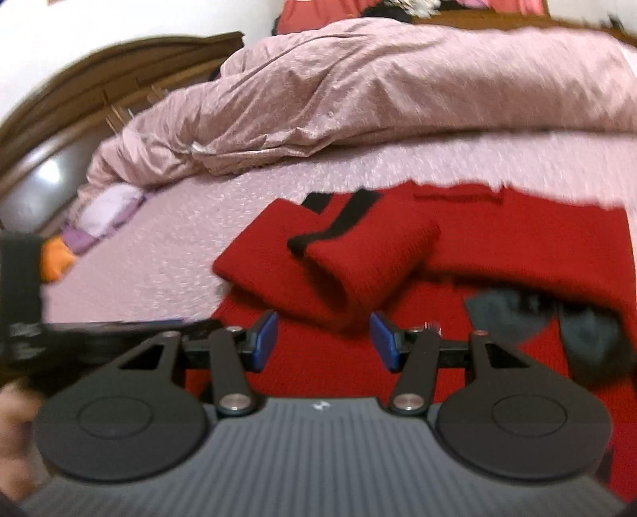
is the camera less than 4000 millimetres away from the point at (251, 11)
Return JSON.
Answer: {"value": true}
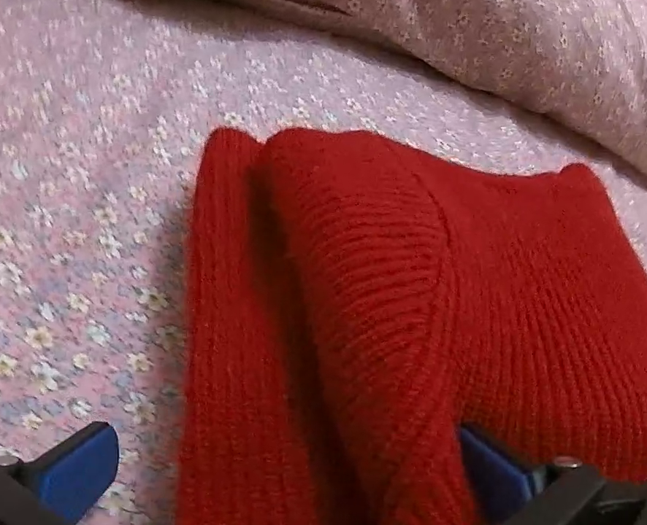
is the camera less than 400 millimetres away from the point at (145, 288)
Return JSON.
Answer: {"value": true}
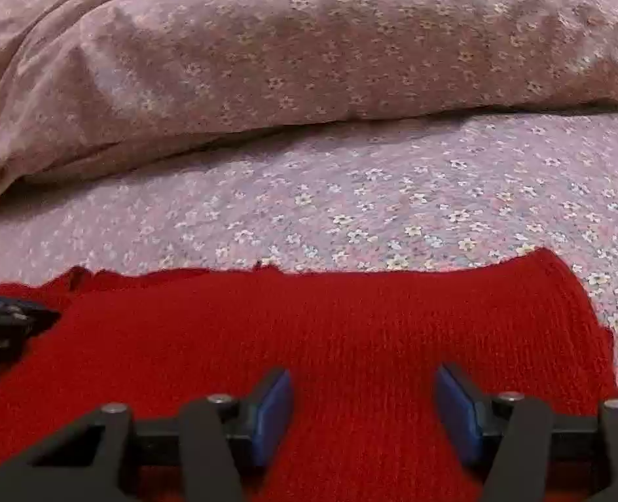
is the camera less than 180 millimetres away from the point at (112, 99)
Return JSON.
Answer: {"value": false}
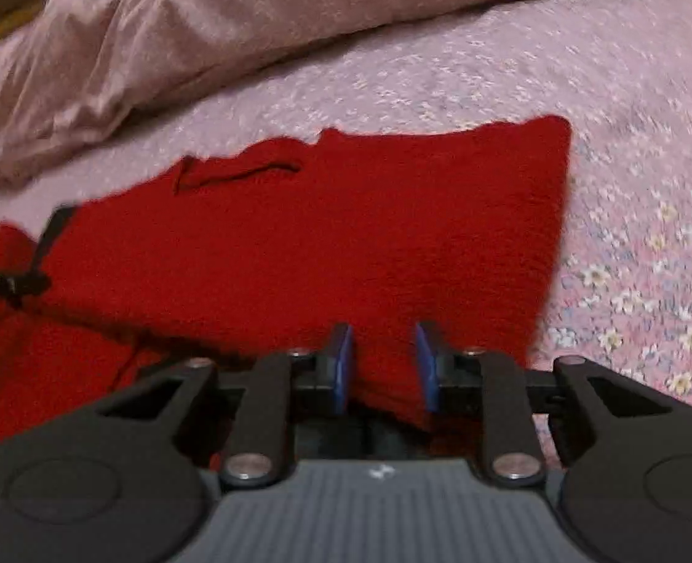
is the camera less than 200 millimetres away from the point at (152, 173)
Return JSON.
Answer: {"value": false}
